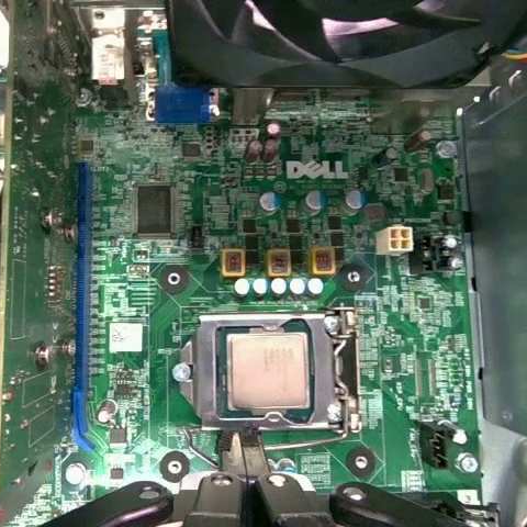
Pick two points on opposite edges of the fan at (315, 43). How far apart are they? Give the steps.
Real span: about 9.2 cm
Opposite edges: (172, 43), (506, 43)
Span in the image = 506 - 172 = 334 px
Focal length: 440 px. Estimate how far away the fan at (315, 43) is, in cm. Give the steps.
Depth = focal length * real span / span in the image = 440 * 9.2 / 334 = 12.1 cm
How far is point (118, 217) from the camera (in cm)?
18.3
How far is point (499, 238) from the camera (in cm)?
17.9
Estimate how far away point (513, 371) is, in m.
0.171
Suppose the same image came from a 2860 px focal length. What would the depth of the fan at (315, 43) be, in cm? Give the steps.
Depth = focal length * real span / span in the image = 2860 * 9.2 / 334 = 78.8 cm
